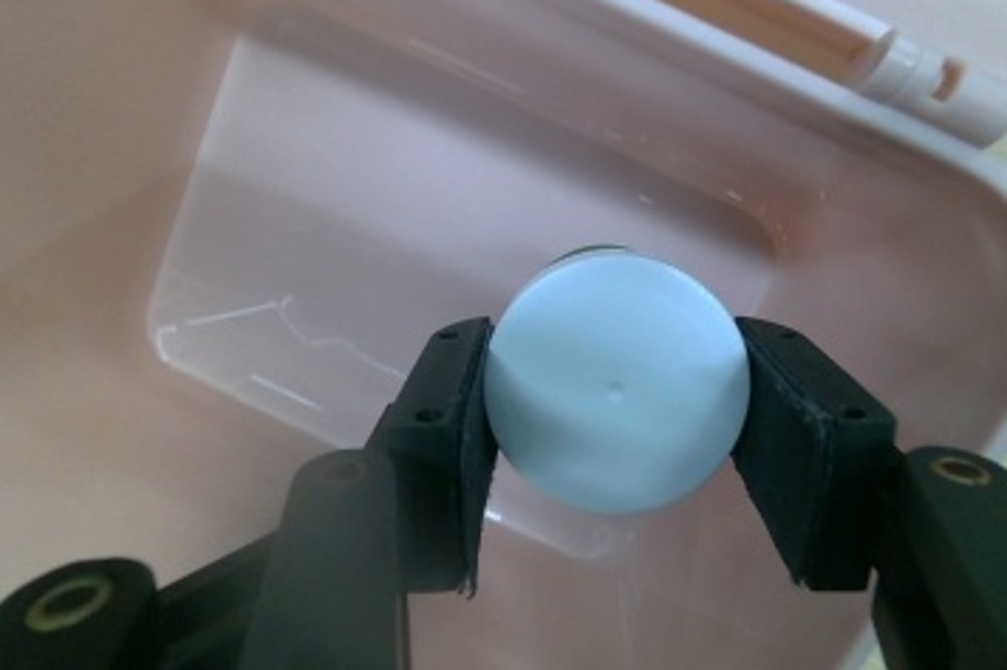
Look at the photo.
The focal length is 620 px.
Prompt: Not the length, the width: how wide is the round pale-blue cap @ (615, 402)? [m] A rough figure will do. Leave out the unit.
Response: 0.04

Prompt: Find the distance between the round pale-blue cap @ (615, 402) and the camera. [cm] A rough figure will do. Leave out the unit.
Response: 9

